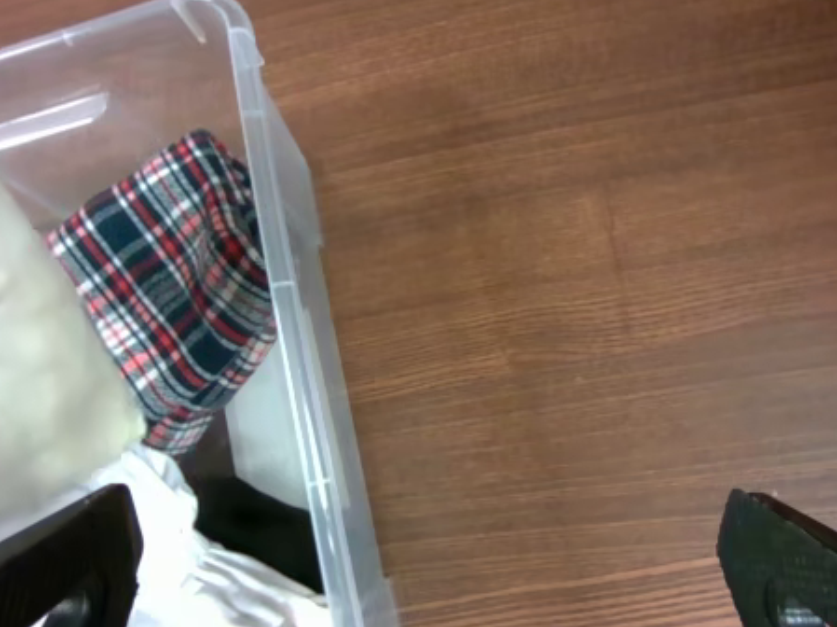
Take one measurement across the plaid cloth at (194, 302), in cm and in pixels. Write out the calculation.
True size ≈ 13.4 cm
Edges: (132, 175), (236, 388)
Size in pixels = sqrt((236 - 132)^2 + (388 - 175)^2) = 237 px
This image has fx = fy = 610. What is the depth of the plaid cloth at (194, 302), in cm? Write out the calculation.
Distance = focal length * true size / size in pixels = 610 * 13.4 / 237 = 34.5 cm
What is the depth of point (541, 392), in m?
0.353
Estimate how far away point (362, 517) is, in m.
0.338
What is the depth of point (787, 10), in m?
0.386
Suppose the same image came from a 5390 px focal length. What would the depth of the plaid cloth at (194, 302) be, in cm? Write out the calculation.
Distance = focal length * true size / size in pixels = 5390 * 13.4 / 237 = 304.8 cm
